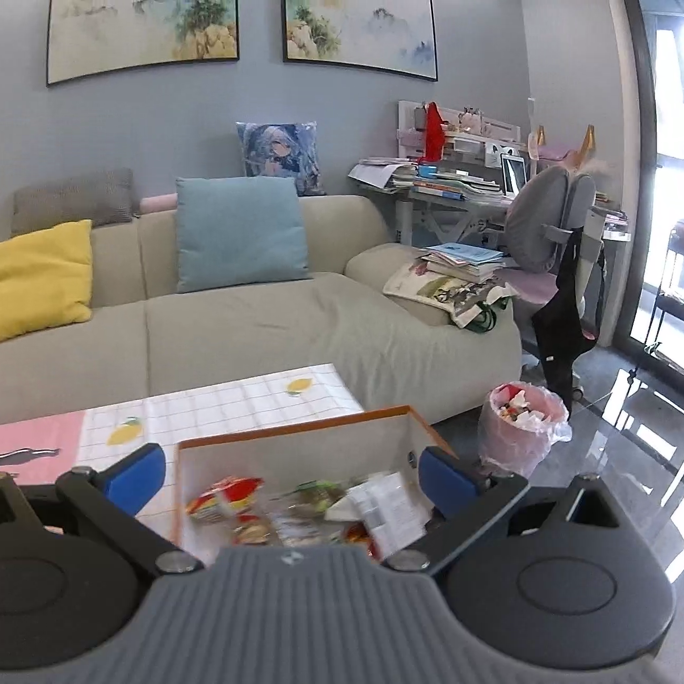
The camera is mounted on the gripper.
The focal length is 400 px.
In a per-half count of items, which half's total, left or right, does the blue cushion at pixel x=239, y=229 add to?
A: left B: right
A
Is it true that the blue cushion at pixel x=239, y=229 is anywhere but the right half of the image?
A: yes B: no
A
